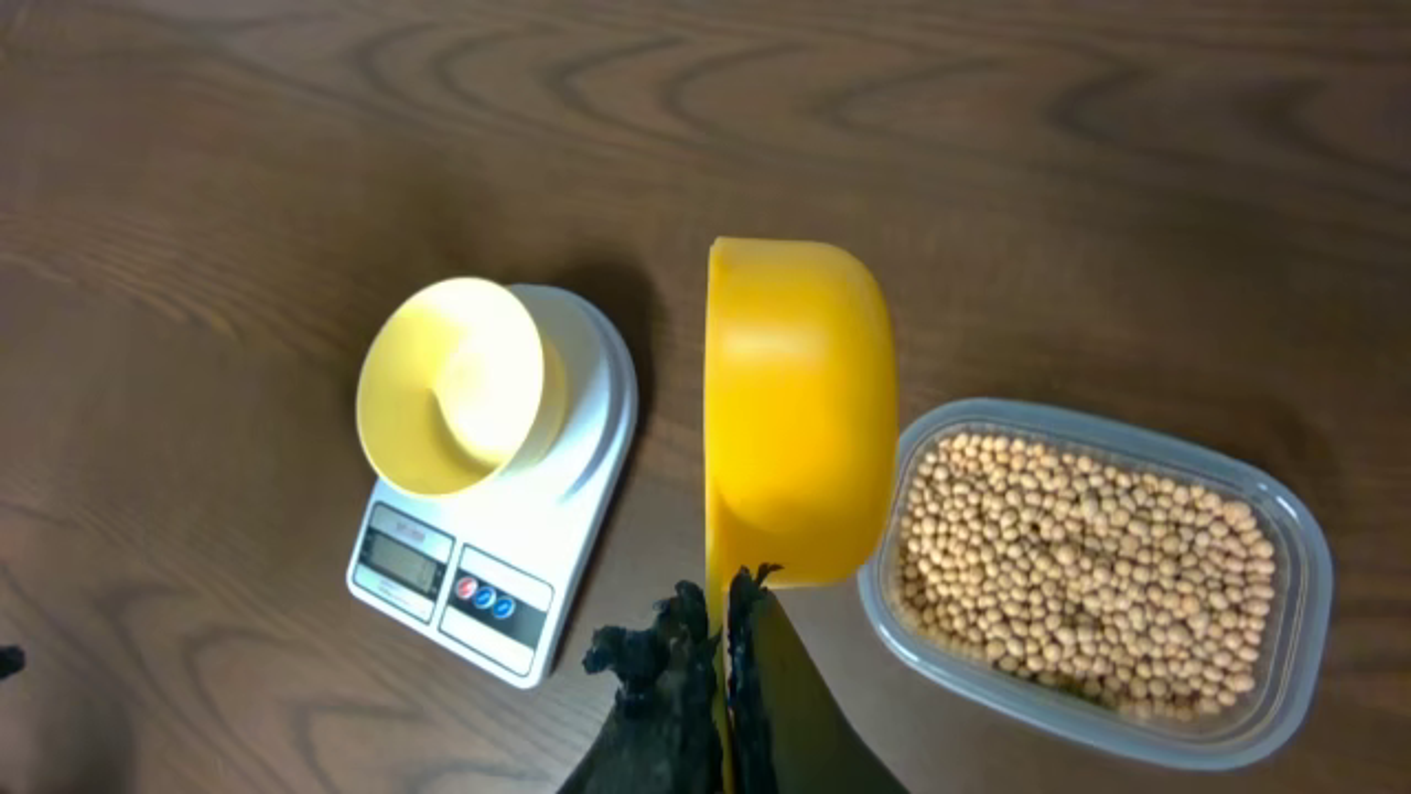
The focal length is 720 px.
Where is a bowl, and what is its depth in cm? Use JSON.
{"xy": [1226, 739], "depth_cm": 25.1}
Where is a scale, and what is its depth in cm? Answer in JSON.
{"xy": [468, 563], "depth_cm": 42.0}
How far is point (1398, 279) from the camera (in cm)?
32.5
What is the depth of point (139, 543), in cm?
53.6
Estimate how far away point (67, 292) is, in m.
0.634
